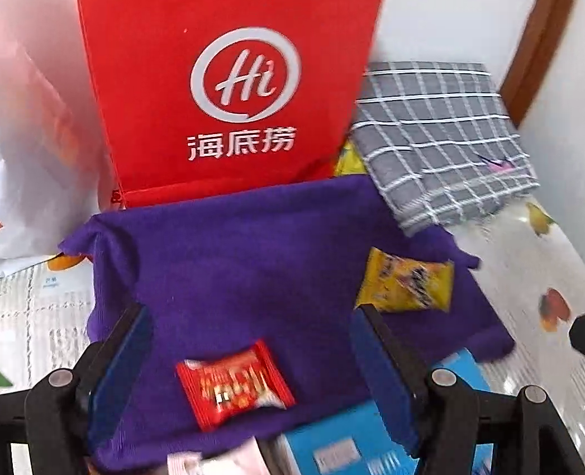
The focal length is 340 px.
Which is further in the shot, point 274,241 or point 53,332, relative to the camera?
point 274,241

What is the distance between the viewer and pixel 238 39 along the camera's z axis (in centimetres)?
20.7

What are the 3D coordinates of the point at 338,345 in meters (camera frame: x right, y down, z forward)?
(0.041, 0.091, 0.280)

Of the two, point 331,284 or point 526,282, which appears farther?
point 526,282

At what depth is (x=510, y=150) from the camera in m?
0.463

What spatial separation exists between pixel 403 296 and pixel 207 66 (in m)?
0.245

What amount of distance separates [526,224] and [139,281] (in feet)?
1.694

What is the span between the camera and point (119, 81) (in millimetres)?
196

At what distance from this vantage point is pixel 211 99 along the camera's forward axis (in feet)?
0.791

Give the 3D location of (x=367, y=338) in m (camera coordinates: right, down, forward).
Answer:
(0.024, 0.031, 0.102)

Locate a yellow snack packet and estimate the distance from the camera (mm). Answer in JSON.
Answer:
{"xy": [406, 288], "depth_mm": 288}

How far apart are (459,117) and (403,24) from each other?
0.159 metres

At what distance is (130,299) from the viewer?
26.3 cm

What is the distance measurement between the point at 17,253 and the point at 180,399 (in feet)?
0.640

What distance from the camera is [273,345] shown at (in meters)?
0.270

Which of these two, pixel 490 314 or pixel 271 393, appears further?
pixel 490 314

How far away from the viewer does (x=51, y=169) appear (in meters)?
0.220

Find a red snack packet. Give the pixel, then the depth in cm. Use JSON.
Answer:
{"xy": [236, 383], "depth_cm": 22.6}

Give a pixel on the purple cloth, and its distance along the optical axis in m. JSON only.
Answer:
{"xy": [236, 257], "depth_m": 0.315}

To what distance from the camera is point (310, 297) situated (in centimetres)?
30.5
